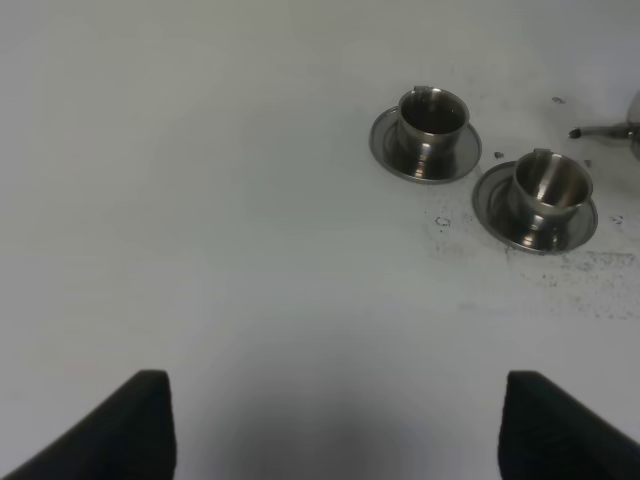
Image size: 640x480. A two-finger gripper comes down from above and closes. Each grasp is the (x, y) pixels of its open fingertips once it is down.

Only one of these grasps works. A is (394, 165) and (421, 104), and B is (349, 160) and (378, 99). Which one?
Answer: A

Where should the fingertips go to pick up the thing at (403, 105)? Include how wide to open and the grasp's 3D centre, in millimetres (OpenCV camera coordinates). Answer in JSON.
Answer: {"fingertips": [[375, 132], [471, 154]], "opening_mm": 82, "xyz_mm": [82, -84, 509]}

